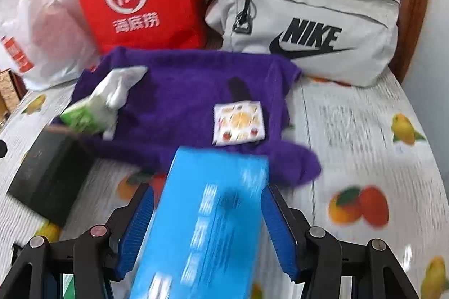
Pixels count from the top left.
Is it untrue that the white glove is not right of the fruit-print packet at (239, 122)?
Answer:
no
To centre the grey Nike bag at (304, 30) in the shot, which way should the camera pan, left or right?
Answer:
right
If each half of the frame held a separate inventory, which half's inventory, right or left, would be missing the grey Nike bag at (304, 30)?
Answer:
left
